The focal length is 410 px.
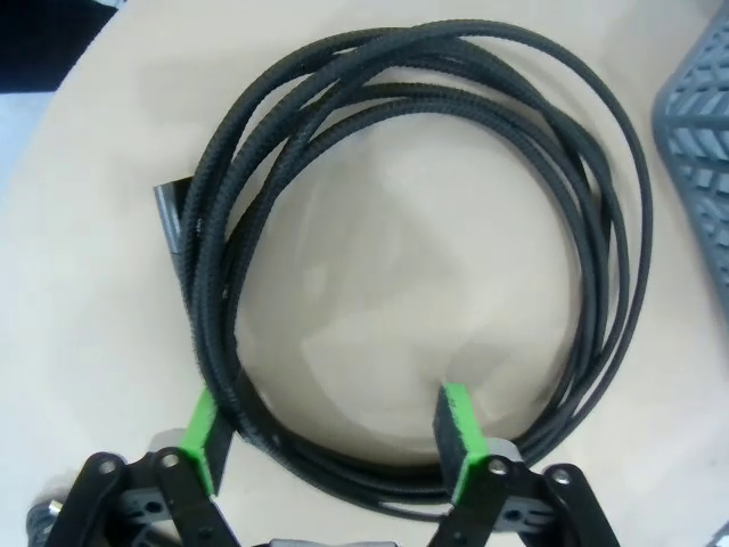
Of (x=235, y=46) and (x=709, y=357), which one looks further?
(x=709, y=357)

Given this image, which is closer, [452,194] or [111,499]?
[111,499]

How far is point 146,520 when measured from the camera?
3.28 inches

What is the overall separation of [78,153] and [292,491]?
0.503ft

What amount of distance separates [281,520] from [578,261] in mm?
165

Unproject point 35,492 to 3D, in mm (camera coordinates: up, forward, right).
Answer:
(-114, 151, -178)

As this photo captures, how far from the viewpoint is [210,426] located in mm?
106

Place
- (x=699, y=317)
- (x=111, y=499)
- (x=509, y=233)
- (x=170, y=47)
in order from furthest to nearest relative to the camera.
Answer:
(x=699, y=317) → (x=509, y=233) → (x=170, y=47) → (x=111, y=499)

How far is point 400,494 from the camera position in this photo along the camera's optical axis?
152mm

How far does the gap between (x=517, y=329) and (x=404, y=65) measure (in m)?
0.098

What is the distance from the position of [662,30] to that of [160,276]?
211mm

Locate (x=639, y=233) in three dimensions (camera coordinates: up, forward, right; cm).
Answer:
(2.0, 13.7, 10.8)

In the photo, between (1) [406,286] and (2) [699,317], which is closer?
(1) [406,286]

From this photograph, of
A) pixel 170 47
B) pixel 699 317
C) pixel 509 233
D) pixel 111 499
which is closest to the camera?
pixel 111 499

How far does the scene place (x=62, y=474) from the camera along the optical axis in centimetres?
14.8

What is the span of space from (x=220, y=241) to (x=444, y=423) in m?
0.086

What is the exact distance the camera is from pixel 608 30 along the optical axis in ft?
0.364

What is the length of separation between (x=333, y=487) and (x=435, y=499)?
0.146 feet

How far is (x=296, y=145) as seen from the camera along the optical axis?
0.342 feet

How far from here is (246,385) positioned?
0.423 feet

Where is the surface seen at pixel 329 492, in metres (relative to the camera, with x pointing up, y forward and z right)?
(-0.082, 0.149, -0.014)

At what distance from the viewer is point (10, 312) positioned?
0.121 meters

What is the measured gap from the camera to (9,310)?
121mm
